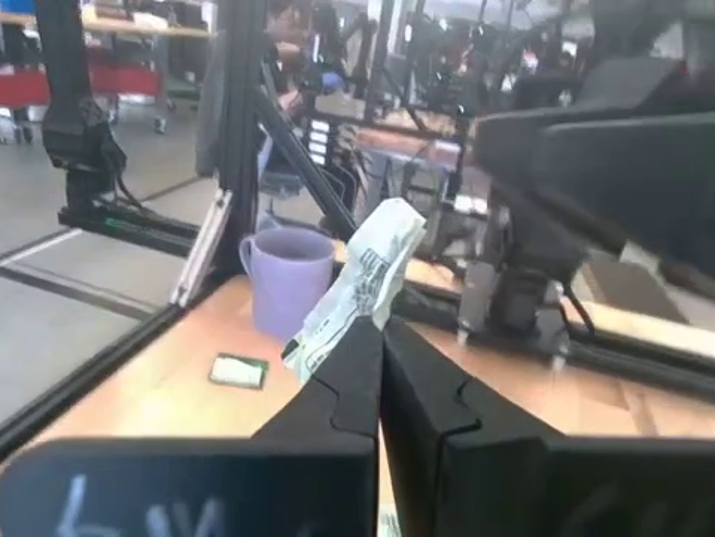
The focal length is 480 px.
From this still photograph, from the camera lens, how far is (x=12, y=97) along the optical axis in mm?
2971

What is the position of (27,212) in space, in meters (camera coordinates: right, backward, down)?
(-1.817, -2.541, -0.308)

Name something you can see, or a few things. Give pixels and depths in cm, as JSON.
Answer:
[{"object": "sachet", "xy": [362, 284], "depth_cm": 12.8}]

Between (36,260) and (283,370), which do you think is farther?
(36,260)

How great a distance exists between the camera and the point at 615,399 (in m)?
0.517

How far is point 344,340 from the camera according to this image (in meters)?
0.090

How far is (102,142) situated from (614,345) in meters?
0.721

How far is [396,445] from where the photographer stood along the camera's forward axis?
0.085 metres

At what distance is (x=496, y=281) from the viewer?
56.7cm

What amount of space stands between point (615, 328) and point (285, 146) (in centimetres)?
48.5

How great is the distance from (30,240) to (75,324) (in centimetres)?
81.0

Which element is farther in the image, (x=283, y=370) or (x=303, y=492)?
(x=283, y=370)

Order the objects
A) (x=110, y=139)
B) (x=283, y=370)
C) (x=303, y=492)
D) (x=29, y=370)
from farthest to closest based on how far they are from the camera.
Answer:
(x=29, y=370)
(x=110, y=139)
(x=283, y=370)
(x=303, y=492)

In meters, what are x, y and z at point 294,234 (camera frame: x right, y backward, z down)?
(-0.071, -0.536, -0.038)

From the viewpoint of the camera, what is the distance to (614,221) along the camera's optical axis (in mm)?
105

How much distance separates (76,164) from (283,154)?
30.5 centimetres

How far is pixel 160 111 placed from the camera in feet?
14.012

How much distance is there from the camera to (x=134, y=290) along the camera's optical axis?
202.4cm
